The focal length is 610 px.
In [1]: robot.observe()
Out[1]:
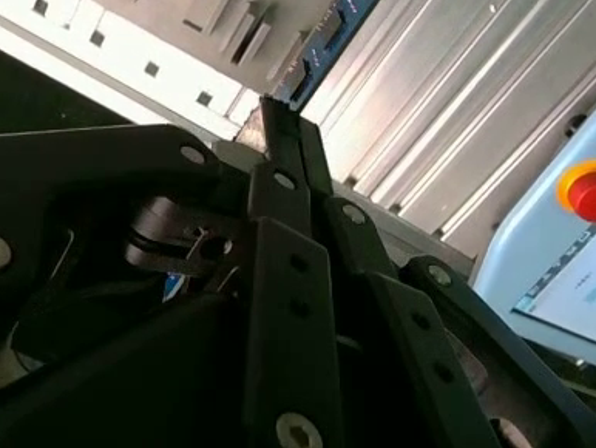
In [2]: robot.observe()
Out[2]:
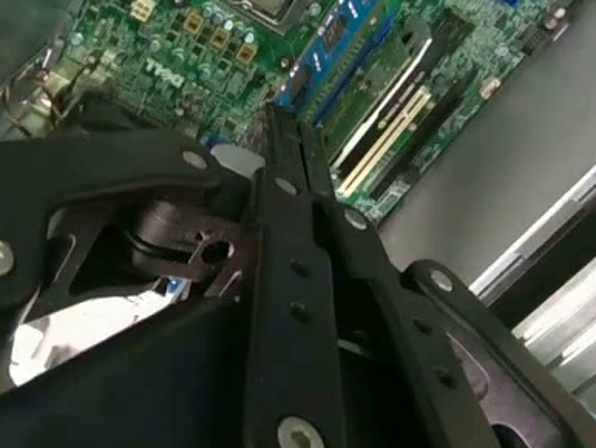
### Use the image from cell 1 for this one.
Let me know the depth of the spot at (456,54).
38.7cm

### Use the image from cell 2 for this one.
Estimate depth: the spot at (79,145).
10.0cm

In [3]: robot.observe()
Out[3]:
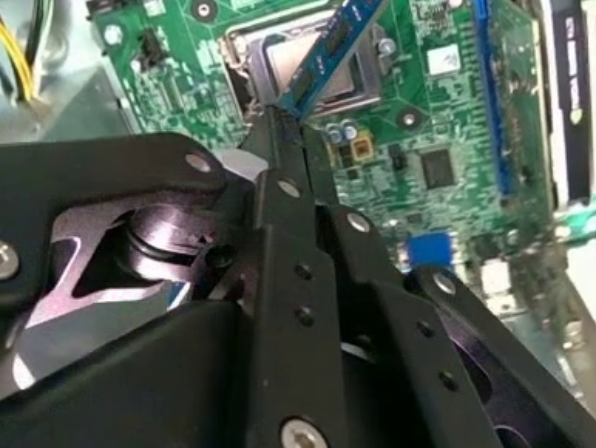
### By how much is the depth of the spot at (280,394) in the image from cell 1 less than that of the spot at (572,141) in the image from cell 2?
23.0cm

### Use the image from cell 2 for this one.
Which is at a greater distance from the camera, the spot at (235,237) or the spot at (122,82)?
the spot at (122,82)

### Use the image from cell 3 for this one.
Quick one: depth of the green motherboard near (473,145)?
29.6cm

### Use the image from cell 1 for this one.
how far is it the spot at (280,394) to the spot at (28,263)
3.4cm

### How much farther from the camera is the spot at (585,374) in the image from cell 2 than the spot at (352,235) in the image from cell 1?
41.9cm

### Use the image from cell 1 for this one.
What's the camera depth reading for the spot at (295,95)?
17.0cm

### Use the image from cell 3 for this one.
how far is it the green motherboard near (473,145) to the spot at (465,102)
2.3cm

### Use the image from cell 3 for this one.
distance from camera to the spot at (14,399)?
6.3cm

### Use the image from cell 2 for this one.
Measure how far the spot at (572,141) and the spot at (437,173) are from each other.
11.3cm

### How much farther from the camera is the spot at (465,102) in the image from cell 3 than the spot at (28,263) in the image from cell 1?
21.2cm

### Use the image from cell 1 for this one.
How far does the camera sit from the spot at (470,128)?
41.5cm

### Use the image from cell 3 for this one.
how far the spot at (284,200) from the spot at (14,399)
7.0cm

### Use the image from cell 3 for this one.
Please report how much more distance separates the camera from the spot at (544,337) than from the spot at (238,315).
19.3cm

